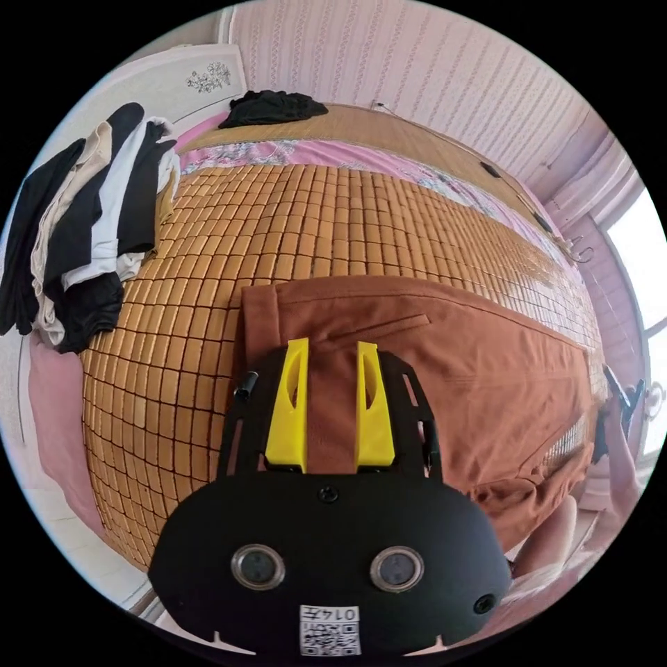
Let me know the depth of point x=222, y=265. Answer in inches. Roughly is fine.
Looks like 10 in.
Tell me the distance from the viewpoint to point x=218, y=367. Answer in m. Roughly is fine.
Its depth is about 0.21 m.
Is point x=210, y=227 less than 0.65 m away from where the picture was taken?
Yes
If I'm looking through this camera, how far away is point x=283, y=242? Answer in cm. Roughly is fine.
It's roughly 27 cm from the lens.
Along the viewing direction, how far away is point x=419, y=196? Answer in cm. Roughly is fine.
It's about 38 cm away.
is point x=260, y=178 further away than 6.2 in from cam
Yes
